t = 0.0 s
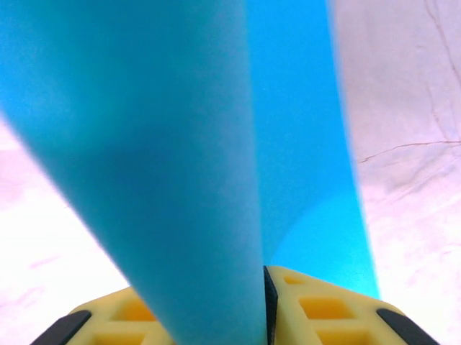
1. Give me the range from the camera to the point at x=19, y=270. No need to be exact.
Around 174 mm.
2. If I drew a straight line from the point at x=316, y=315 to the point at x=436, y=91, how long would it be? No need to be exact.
About 81 mm, straight-line.
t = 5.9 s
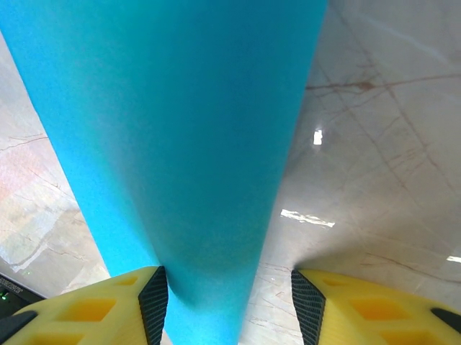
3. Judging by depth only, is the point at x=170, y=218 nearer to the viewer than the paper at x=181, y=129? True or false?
false
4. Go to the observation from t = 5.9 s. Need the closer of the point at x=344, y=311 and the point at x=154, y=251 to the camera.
Closer: the point at x=344, y=311
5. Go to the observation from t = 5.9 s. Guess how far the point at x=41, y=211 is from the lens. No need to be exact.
Close to 157 mm.
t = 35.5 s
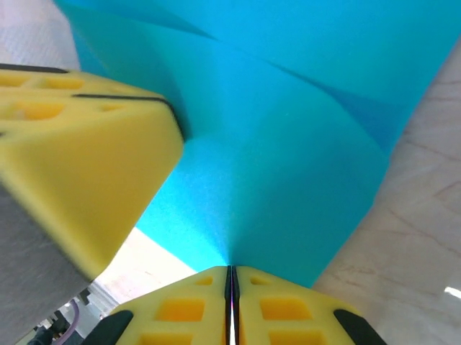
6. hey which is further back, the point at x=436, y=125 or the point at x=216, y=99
The point at x=216, y=99 is the farther one.
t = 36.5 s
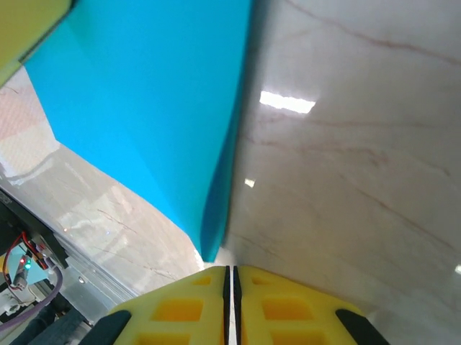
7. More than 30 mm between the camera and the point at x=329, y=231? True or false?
true
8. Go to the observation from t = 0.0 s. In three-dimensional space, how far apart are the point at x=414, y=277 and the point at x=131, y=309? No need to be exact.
About 124 mm, straight-line.
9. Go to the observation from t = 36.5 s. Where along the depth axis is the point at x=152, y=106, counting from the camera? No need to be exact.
Its depth is about 70 mm.
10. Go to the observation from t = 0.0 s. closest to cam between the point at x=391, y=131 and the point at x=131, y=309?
The point at x=131, y=309 is nearer the lens.
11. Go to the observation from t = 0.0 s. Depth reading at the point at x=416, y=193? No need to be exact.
That's 109 mm.
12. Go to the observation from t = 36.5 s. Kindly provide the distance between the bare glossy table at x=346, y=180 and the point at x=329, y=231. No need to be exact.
Roughly 15 mm.
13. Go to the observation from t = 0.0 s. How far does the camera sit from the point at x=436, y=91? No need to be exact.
Approximately 93 mm.
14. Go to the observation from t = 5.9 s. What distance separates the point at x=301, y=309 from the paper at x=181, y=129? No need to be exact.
They're about 66 mm apart.
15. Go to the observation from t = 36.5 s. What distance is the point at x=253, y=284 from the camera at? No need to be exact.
75 mm or so.
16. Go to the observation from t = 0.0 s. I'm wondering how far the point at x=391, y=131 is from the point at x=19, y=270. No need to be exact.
~215 mm
